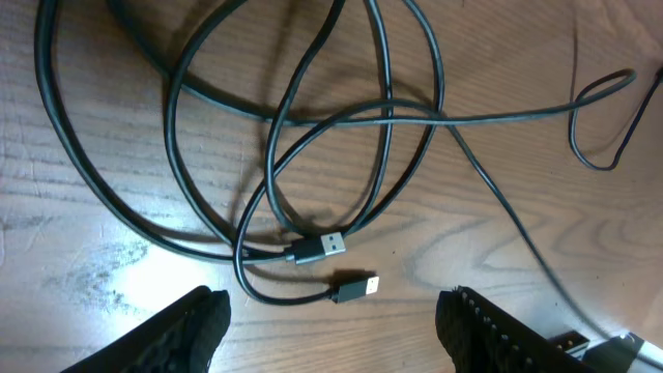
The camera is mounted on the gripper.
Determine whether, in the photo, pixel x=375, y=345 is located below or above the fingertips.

Below.

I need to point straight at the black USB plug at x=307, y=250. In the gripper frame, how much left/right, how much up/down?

1.5 centimeters left, then 4.5 centimeters down.

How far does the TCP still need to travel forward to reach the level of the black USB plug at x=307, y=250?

8.6 centimeters.

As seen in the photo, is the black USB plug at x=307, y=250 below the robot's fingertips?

No.

